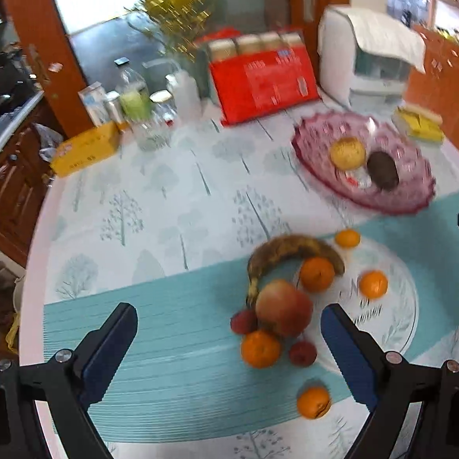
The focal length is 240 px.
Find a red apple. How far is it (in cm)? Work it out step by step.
Position in the image: (285, 307)
Edge pixels: (269, 327), (298, 289)
Span in pixels = sqrt((298 - 269)^2 + (327 - 289)^2) = 48 px
Physical span ≈ 5.1 cm
Depth = focal length * physical span / span in pixels = 240 * 5.1 / 48 = 25.5 cm
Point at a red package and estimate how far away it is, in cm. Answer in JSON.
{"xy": [259, 84], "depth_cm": 45.2}
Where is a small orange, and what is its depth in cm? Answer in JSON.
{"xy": [261, 348], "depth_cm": 24.1}
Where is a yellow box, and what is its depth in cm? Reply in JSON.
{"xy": [95, 144], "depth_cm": 48.2}
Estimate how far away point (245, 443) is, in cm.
21.0
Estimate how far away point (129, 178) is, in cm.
46.0
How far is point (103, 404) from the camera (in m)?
0.243
